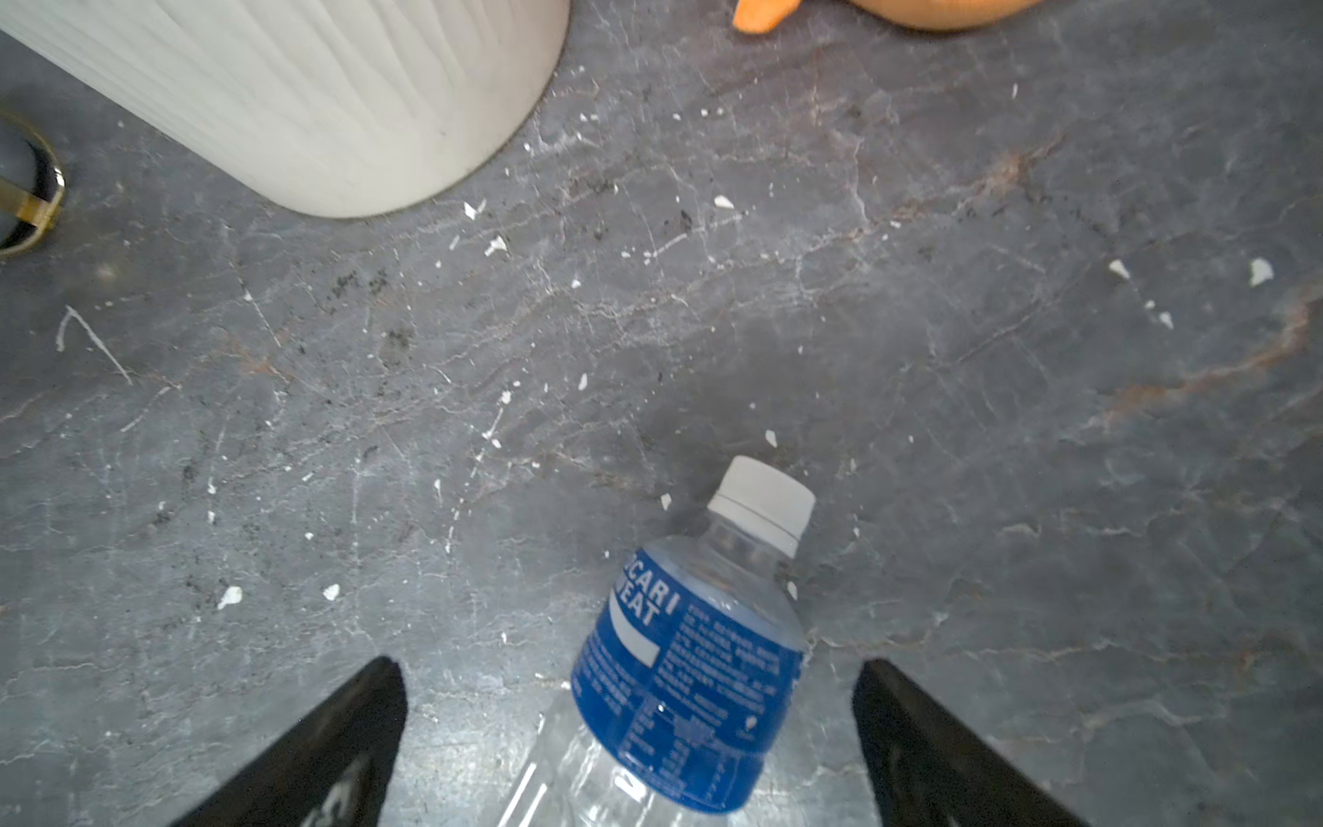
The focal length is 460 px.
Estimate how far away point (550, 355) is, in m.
0.215
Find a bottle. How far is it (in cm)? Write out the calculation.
Pixel: (659, 730)
Edges: (594, 628), (784, 717)
Apparent size = sqrt((784 - 594)^2 + (717 - 628)^2) = 210 px
Physical size: about 5.9 cm
Depth = focal length * physical size / apparent size = 460 * 5.9 / 210 = 12.9 cm
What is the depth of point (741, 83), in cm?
22.6
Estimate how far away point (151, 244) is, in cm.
26.2
